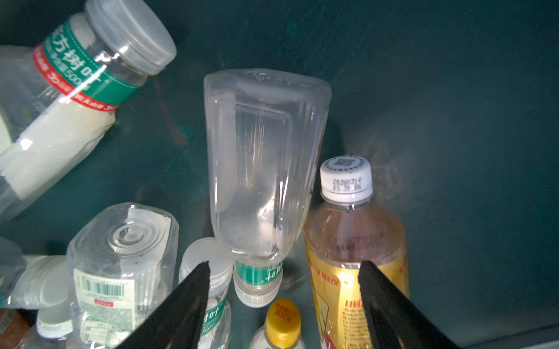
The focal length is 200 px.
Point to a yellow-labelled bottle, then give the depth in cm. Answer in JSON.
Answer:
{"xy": [354, 241], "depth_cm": 11.4}

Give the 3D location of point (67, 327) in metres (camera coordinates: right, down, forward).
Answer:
(-0.208, 0.154, 0.192)

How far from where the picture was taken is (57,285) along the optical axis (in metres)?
0.185

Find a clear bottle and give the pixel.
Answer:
(263,157)

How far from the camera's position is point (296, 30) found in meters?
0.128

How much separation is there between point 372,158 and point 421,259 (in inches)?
4.07

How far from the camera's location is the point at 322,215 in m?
0.130

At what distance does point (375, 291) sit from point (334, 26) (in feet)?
0.452

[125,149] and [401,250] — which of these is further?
[125,149]

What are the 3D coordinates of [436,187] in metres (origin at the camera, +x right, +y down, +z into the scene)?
(0.122, 0.020, 0.154)

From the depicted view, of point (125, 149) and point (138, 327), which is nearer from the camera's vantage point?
point (138, 327)

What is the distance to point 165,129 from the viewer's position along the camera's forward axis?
0.513 ft

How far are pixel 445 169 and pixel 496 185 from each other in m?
0.042

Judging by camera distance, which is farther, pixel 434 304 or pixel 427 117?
pixel 434 304

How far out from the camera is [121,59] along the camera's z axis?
0.348ft

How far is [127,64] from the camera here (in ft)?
0.357

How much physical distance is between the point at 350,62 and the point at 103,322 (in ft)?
0.848

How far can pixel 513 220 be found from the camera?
0.157 m

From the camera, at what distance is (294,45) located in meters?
0.131
